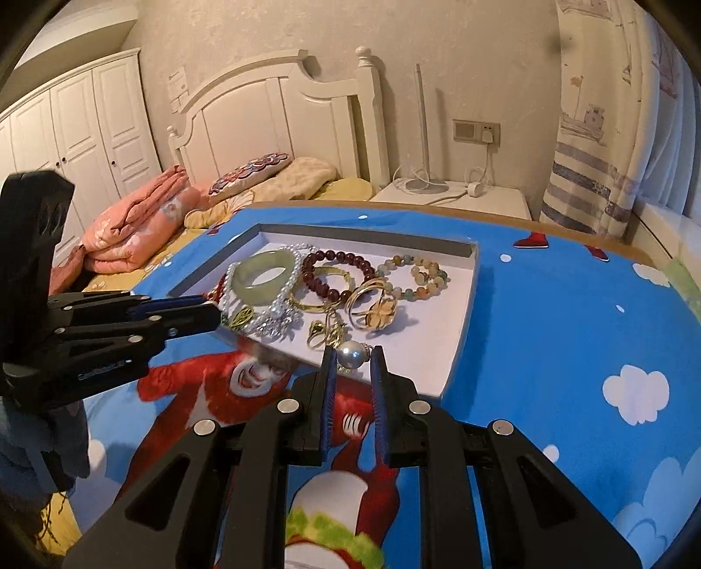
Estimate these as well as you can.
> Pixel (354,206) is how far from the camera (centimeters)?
41.4 centimeters
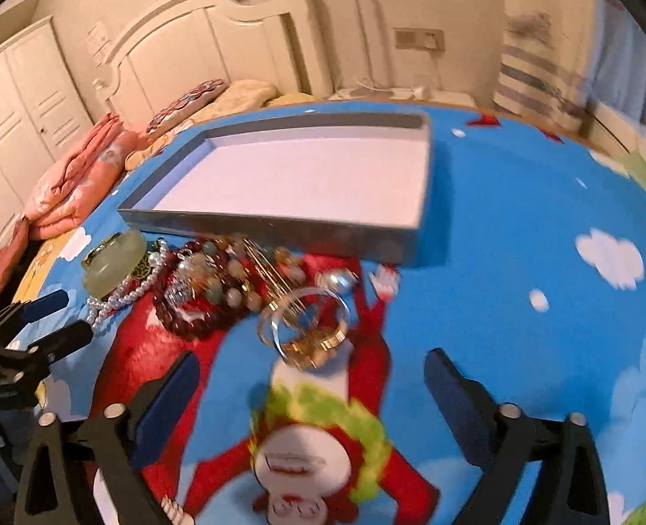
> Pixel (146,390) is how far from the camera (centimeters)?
7.0 centimeters
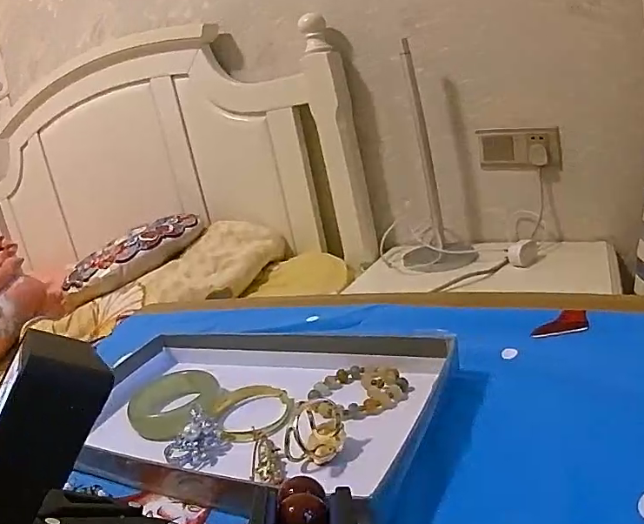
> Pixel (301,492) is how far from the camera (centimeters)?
10.6 centimeters
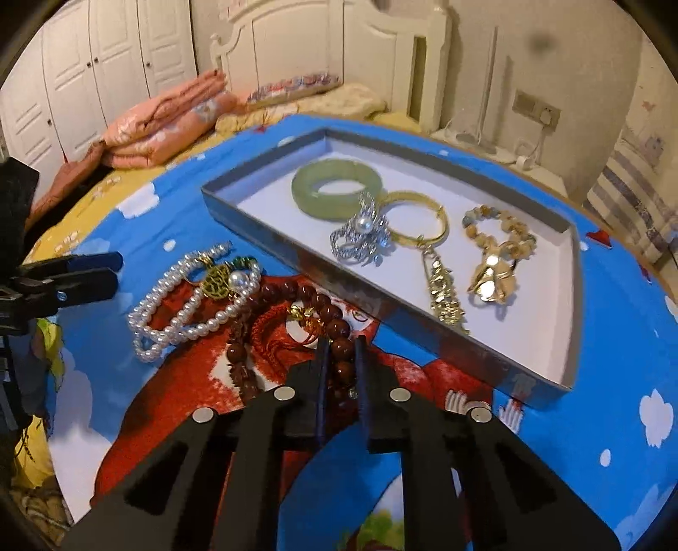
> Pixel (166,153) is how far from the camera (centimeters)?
74.0 centimeters
